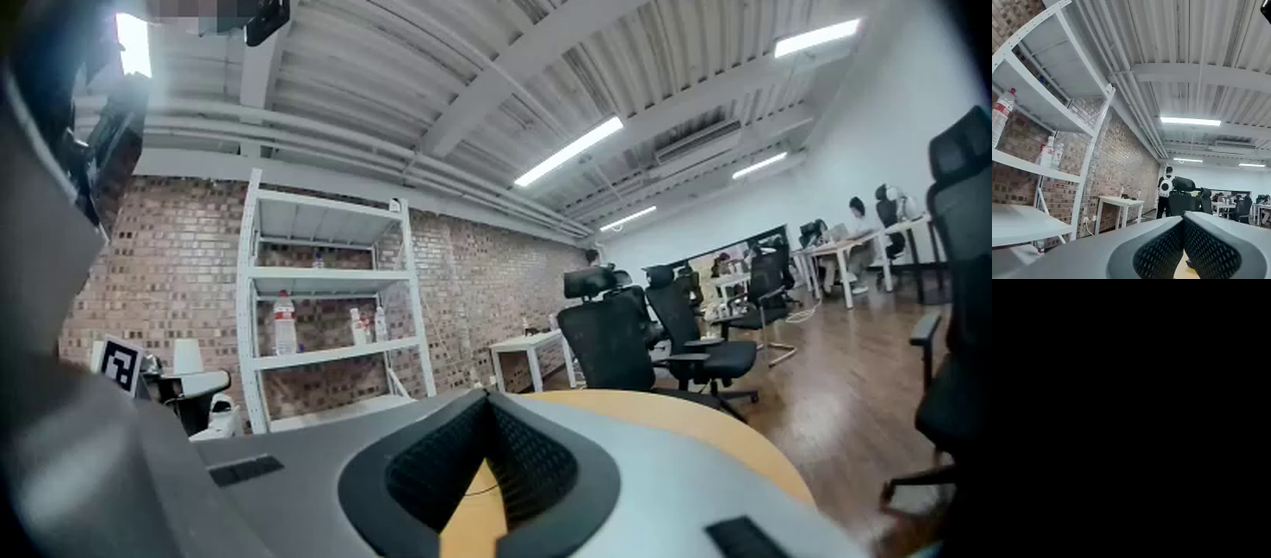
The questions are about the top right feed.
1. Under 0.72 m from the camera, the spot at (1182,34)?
no
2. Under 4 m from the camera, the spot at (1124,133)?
yes
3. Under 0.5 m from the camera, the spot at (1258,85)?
no
